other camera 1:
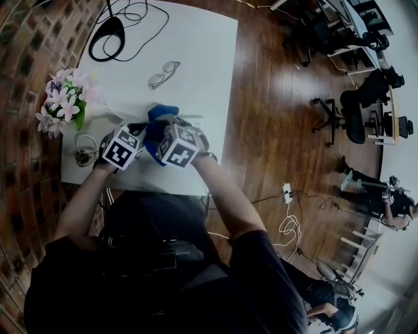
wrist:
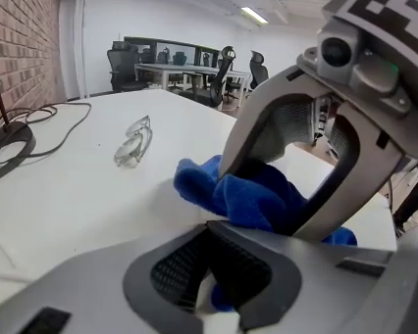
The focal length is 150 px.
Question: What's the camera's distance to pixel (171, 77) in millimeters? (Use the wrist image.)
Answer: 3126

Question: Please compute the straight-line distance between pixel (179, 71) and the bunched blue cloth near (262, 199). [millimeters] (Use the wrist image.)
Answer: 2269

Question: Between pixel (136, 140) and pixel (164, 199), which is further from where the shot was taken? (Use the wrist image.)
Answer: pixel (136, 140)

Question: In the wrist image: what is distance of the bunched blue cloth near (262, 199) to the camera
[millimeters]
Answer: 86

